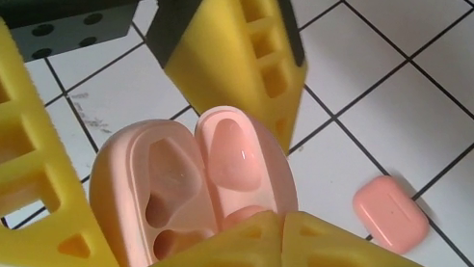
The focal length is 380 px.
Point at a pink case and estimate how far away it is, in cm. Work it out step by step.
Pixel: (396, 223)
Edge pixels: (370, 233), (410, 198)
Size in the image = sqrt((410 - 370)**2 + (233 - 198)**2) = 53 px
Actual size ~ 4.3 cm
Distance from the camera = focal length * actual size / size in the image = 380 * 4.3 / 53 = 30.8 cm
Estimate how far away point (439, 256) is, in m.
0.30
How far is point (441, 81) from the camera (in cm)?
37.1
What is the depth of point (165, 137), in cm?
9.2
